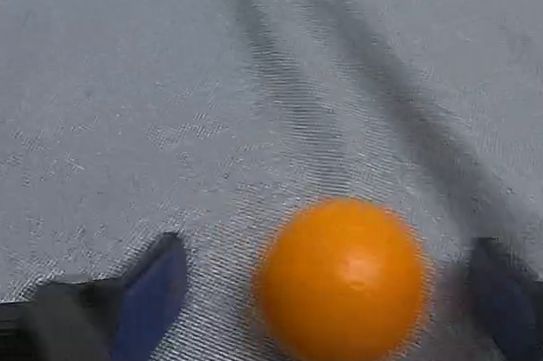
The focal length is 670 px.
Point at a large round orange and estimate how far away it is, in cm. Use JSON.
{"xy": [337, 285], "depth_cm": 10.9}
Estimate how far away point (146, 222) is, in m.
0.164
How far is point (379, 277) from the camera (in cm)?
11.0
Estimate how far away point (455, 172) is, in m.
0.170
